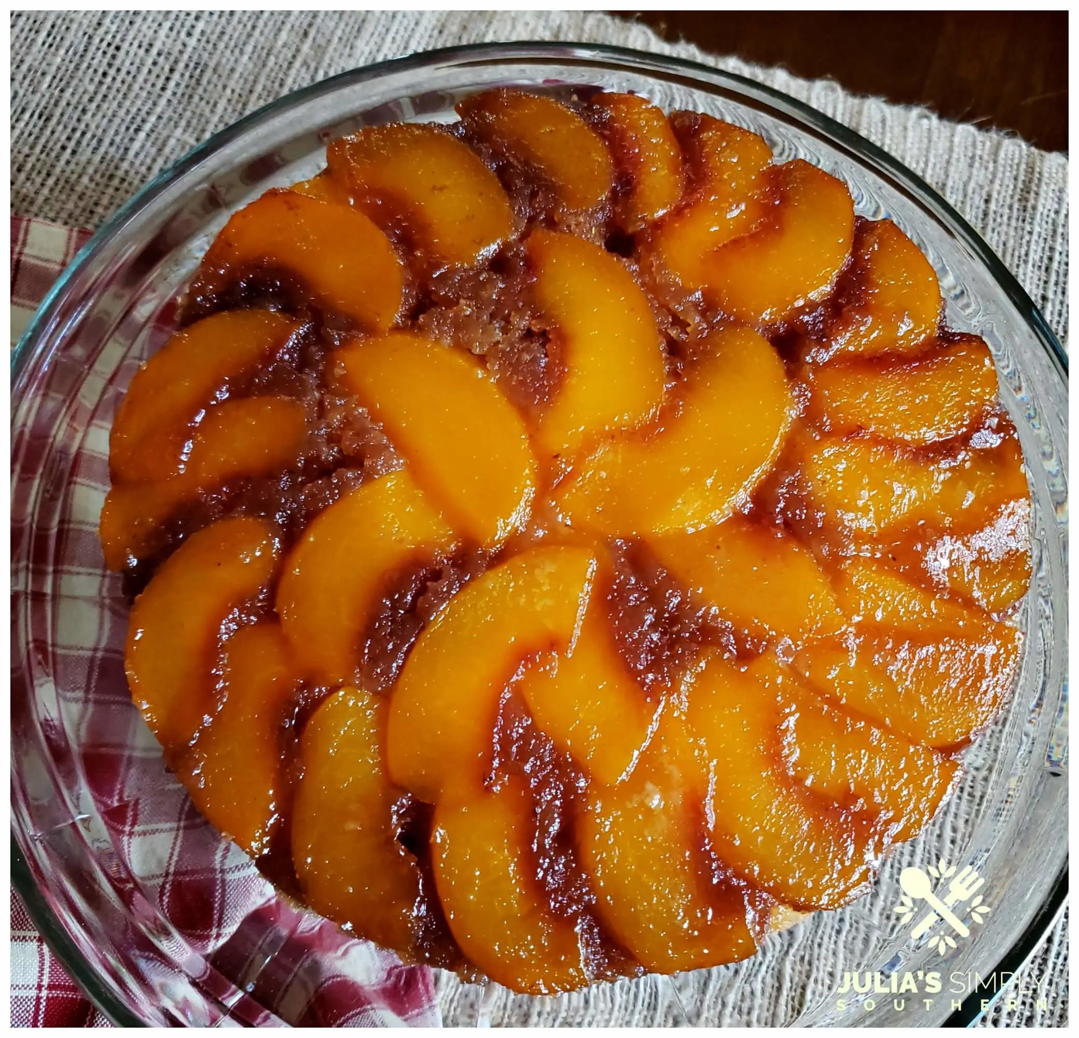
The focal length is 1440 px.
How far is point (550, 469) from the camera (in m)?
0.34
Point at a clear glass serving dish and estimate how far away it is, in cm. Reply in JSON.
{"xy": [201, 890], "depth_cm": 38.6}
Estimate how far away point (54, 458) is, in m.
0.39
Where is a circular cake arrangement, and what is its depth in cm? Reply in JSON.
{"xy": [567, 543], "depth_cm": 33.9}
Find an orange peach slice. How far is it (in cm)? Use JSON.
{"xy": [353, 824], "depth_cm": 33.3}
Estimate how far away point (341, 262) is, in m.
0.35
